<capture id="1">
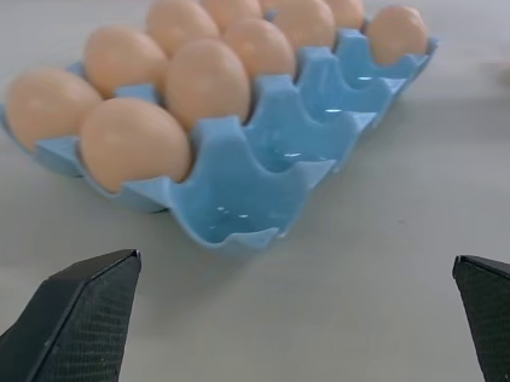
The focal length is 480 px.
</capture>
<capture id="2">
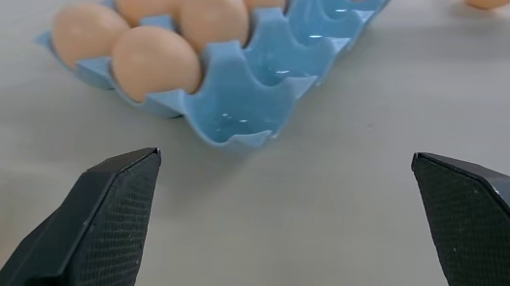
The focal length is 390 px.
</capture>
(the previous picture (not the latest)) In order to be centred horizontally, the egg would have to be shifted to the right.
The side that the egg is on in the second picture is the left.
